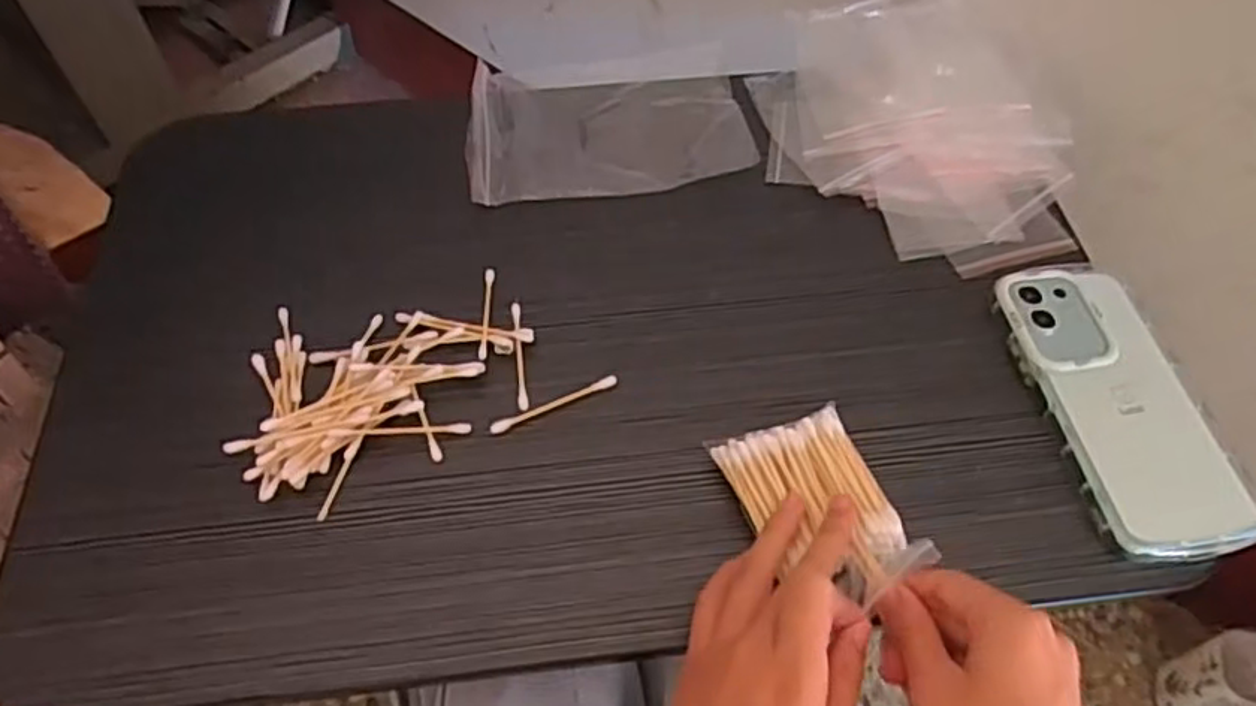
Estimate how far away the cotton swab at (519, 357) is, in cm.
46.7
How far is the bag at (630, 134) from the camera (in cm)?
56.4
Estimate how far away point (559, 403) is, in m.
0.448
